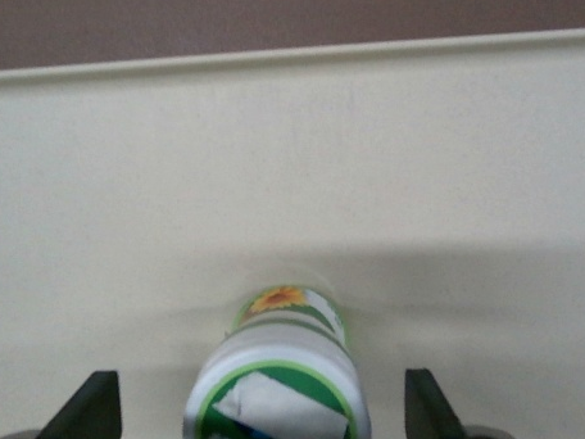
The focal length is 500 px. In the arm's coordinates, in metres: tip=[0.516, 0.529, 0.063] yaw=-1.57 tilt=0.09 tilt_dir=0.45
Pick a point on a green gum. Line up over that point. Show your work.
Green gum: at (276, 419)
Spot straight below the gripper: (264, 374)
Gap right in the picture ≈ 0.005 m
Gap up in the picture ≈ -0.007 m
Picture right, in the arm's axes = (cos(yaw), sin(yaw)) = (cos(-1.57), sin(-1.57)) = (0.001, -1.000)
Picture up, in the arm's axes = (-sin(yaw), cos(yaw)) = (1.000, 0.001)
Move = gap right * picture right + gap up * picture up = 0.005 * (0.001, -1.000) + (-0.007) * (1.000, 0.001) = (-0.007, -0.005) m
Target = tip + move = (0.516, 0.529) + (-0.007, -0.005) = (0.509, 0.524) m
Length of the move = sqrt((-0.007)^2 + (-0.005)^2) = 0.009 m
Already lined up (within 0.02 m)? 0.009 < 0.02, so yes
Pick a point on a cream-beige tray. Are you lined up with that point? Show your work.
Cream-beige tray: at (520, 177)
Spot straight below the gripper: (264, 374)
Gap right in the picture ≈ 0.107 m
Gap up in the picture ≈ 0.061 m
Picture right, in the arm's axes = (cos(yaw), sin(yaw)) = (cos(-1.57), sin(-1.57)) = (0.001, -1.000)
Picture up, in the arm's axes = (-sin(yaw), cos(yaw)) = (1.000, 0.001)
Move = gap right * picture right + gap up * picture up = 0.107 * (0.001, -1.000) + 0.061 * (1.000, 0.001) = (0.061, -0.107) m
Target = tip + move = (0.516, 0.529) + (0.061, -0.107) = (0.577, 0.422) m
Length of the move = sqrt(0.061^2 + (-0.107)^2) = 0.123 m
Lined up (within 0.02 m)? 0.123 >= 0.02, so no
